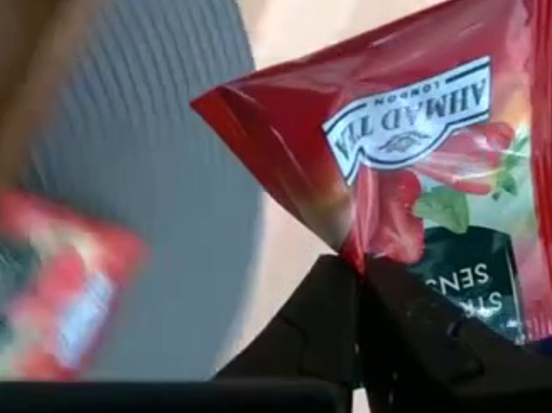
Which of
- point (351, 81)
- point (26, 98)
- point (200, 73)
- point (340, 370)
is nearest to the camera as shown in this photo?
point (340, 370)

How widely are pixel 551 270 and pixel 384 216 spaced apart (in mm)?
39

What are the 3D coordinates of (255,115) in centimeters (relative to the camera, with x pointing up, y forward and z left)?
(1.6, 9.4, 0.3)

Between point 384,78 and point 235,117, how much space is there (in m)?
0.027

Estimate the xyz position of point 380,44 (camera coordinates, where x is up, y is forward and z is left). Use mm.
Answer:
(28, 94, -18)

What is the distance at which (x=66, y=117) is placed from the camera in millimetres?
189

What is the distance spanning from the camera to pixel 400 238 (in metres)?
0.104

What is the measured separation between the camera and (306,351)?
0.217ft

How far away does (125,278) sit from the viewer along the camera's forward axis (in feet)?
0.717

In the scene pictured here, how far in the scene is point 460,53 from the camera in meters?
0.096

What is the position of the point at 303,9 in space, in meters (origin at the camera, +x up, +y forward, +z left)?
(0.089, 0.242, -0.012)

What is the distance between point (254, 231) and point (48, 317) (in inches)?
3.68

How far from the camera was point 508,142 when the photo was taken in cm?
10.3

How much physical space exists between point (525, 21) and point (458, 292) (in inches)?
2.10

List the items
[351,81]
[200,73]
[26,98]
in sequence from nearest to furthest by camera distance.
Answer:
[351,81] < [26,98] < [200,73]

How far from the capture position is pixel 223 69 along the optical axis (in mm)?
222

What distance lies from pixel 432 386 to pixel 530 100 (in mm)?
64

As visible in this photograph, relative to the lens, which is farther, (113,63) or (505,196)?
(113,63)

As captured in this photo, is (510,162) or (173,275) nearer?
(510,162)

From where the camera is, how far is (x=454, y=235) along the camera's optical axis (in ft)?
0.349

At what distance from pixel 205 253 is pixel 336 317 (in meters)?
0.169

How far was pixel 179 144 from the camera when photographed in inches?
8.61

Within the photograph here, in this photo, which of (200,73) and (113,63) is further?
(200,73)
